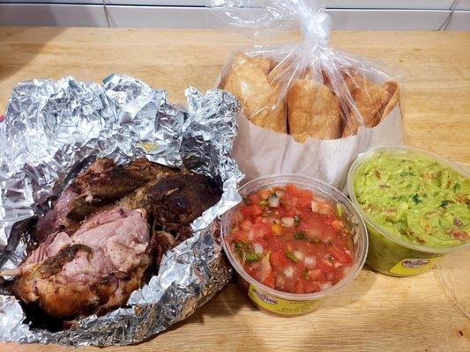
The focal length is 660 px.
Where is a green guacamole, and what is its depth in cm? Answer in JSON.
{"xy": [414, 198], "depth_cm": 55.0}
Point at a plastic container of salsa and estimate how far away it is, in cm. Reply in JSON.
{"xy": [303, 243], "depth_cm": 53.4}
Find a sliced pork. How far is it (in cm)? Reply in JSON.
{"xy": [109, 236], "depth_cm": 50.6}
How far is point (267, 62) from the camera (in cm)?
61.8
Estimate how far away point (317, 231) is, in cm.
54.3
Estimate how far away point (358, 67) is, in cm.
63.3
